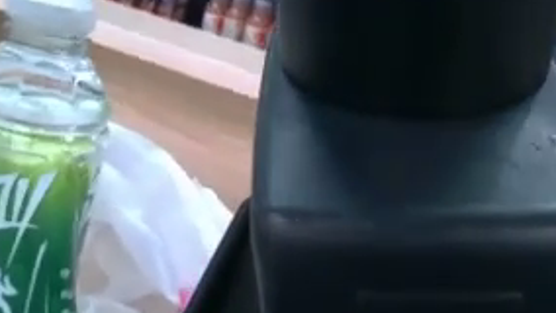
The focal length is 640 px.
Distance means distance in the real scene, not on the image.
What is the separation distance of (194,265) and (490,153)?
1.317 feet

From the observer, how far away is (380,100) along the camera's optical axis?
0.223 ft

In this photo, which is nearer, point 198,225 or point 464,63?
point 464,63

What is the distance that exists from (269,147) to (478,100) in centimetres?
2.3

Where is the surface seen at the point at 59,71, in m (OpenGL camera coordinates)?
(-0.103, 0.039, -0.323)

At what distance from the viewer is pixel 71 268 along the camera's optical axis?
0.36 metres

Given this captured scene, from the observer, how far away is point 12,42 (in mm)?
328

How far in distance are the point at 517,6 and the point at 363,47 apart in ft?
0.05

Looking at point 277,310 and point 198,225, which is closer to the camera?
point 277,310

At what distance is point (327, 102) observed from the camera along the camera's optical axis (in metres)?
0.07

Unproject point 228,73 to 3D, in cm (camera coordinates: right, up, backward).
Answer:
(-3.6, 6.2, -50.7)

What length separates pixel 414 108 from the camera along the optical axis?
6.7 centimetres

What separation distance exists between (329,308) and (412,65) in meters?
0.03

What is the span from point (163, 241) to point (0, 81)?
0.18 m

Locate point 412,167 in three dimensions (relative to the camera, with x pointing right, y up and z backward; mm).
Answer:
(14, -1, -63)

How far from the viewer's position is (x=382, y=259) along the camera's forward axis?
5.9 cm

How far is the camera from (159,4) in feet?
6.95

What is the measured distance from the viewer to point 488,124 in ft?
0.22

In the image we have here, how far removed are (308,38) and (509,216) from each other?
2.9 cm

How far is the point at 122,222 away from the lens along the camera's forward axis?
0.46 metres
